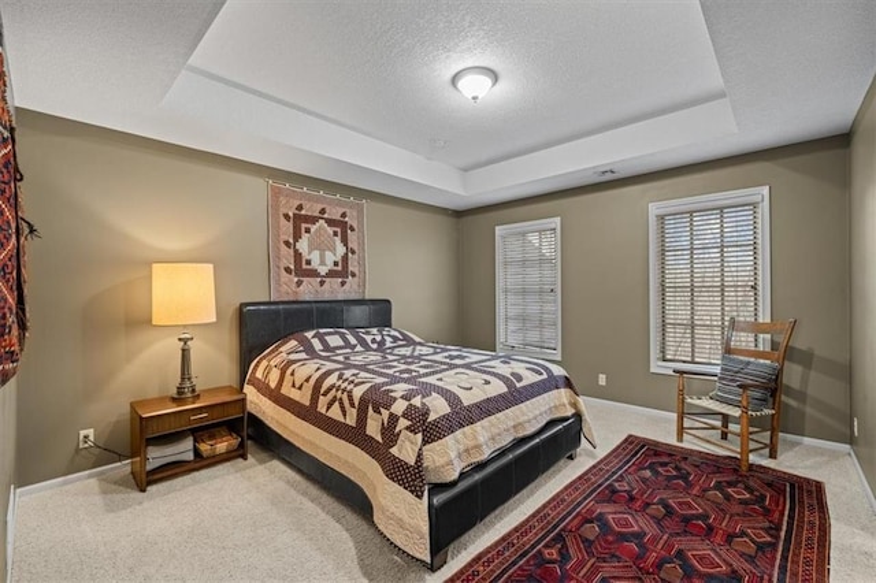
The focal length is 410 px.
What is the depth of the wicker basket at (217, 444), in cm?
299.6
